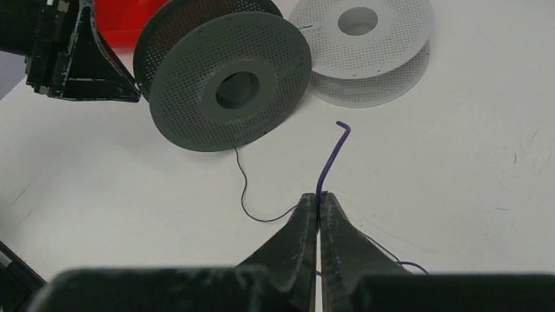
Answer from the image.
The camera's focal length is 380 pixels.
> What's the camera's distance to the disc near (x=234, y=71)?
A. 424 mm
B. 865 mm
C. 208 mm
A
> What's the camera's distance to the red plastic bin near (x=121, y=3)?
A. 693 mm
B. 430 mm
A
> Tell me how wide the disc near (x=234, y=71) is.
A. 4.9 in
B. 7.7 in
B
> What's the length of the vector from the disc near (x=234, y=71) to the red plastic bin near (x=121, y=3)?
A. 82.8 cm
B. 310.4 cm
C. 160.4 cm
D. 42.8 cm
D
